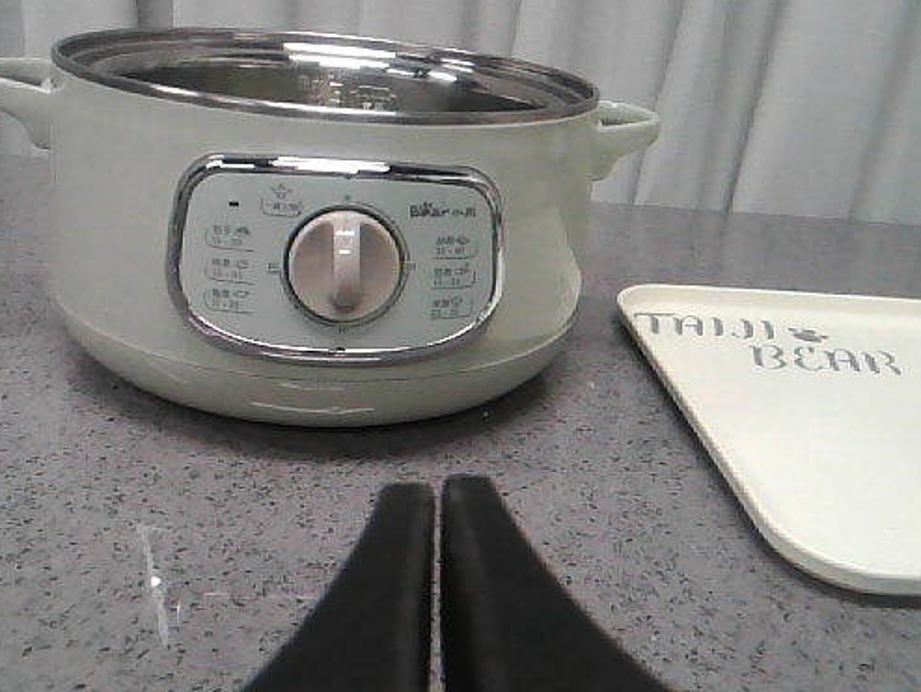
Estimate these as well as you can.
[request] Would the tray @ column 871, row 424 appear on the right or left if this photo were shown unmirrored?
A) left
B) right
[reply] B
[request] Of right or left, which half of the picture contains the tray @ column 871, row 424?
A) right
B) left
[reply] A
